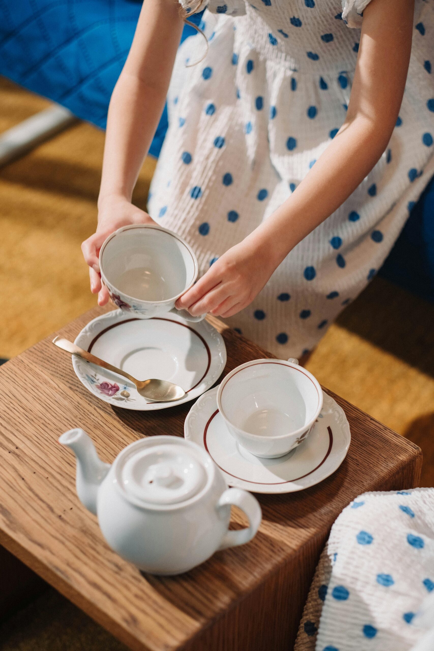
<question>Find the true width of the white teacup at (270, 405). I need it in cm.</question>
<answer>around 9.3 cm</answer>
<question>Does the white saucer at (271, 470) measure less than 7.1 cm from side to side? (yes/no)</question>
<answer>no</answer>
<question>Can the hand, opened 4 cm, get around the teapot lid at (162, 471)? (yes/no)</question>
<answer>no</answer>
